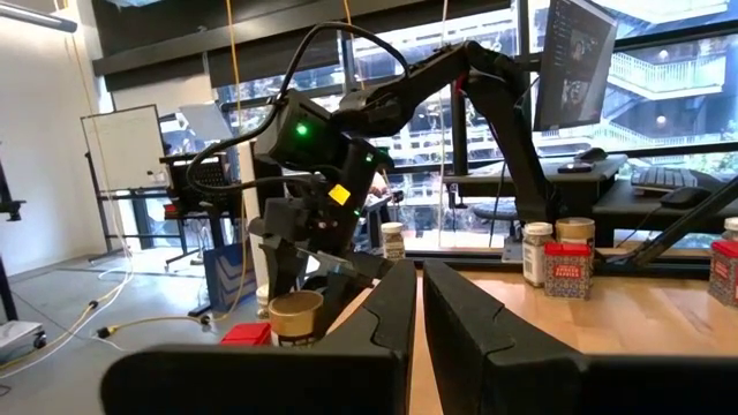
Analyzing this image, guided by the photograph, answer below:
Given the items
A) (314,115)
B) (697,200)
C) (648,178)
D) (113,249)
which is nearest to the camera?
(314,115)

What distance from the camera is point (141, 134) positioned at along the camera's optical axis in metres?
3.397

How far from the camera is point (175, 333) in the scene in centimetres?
269.4

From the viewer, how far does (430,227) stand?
11.471ft

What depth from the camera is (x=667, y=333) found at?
0.467m

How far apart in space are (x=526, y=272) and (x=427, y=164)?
9.223ft

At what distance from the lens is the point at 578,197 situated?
0.962m

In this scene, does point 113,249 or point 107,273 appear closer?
point 107,273

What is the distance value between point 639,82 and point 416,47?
177.0 centimetres

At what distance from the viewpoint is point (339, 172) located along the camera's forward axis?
398 millimetres

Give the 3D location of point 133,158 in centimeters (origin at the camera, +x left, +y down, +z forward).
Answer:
(224.3, -49.9, 347.3)

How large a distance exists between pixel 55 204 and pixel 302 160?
5126mm

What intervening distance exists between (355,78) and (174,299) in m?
2.588

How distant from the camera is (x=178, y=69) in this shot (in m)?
3.969

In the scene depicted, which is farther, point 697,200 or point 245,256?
point 245,256

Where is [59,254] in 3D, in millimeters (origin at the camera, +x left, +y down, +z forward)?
(3574, 485, 4218)

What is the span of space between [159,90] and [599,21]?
4.304 m

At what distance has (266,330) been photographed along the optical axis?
41.6 cm

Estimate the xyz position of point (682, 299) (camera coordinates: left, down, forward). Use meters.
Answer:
(-0.461, 0.130, 0.550)

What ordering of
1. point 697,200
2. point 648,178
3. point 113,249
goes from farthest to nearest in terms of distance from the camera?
point 113,249 > point 648,178 > point 697,200

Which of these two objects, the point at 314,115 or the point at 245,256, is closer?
the point at 314,115

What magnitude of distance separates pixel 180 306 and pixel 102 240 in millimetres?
2302

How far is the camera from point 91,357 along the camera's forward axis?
8.008ft
